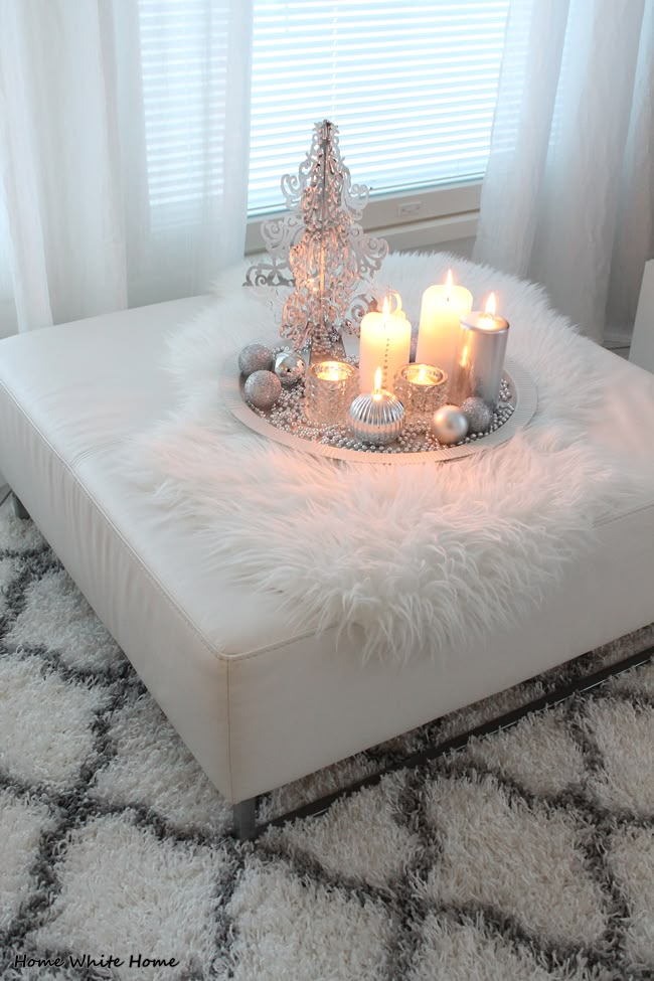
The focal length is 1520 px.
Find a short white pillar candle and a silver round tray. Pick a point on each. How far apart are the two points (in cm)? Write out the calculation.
Short white pillar candle: pixel (442, 323), depth ≈ 209.4 cm
Silver round tray: pixel (441, 454), depth ≈ 199.8 cm
Offset across the image ≈ 18.3 cm
Depth offset = 209.4 − 199.8 = 9.6 cm
Distance = √(offset across the image² + depth offset²) = √(18.3² + 9.6²) = 20.7 cm
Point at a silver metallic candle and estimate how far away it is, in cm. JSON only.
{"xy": [480, 355], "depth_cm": 205.8}
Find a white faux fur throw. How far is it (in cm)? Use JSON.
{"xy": [389, 512], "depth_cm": 185.0}
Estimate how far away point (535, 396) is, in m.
2.140
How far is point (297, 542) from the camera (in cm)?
180.7
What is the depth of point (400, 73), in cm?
283.7
